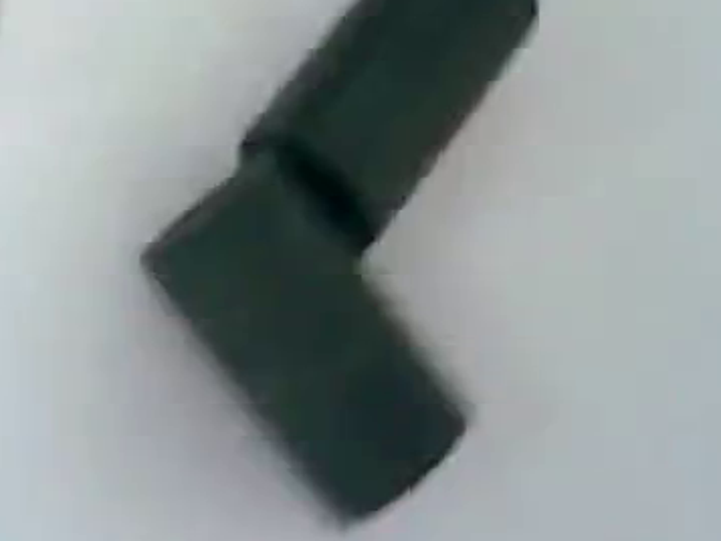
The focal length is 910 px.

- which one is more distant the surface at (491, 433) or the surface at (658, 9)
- The surface at (491, 433).
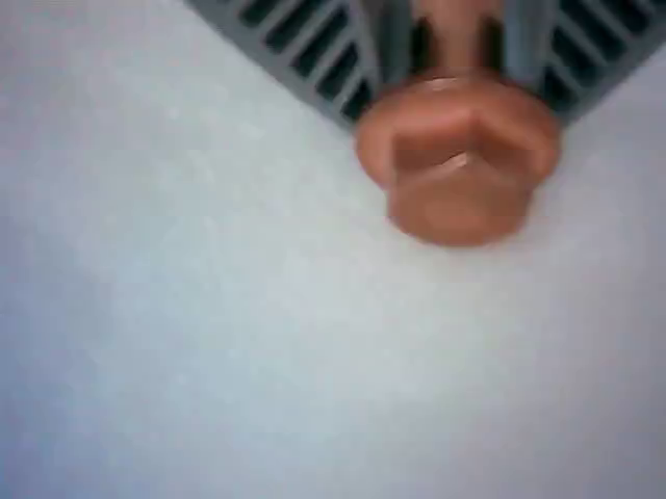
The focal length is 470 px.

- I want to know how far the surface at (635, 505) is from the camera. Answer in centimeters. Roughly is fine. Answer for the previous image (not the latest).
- 23 centimeters.
